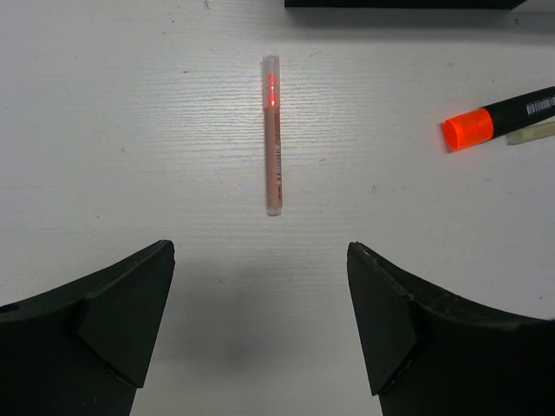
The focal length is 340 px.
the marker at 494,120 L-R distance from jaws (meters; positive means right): 0.18
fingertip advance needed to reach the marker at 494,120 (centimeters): 15
